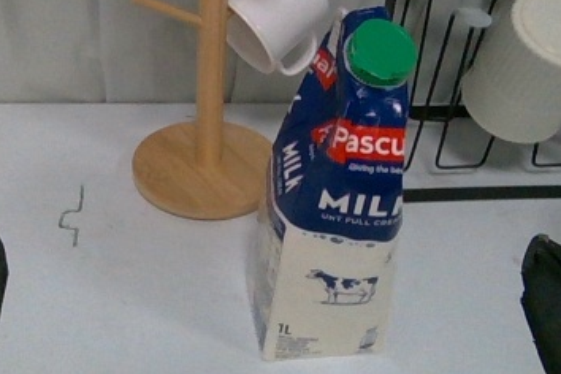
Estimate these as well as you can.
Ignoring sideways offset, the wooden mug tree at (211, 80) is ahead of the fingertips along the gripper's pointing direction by 349 millimetres.
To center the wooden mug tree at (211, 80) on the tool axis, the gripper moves 4 millimetres right and 154 millimetres down.
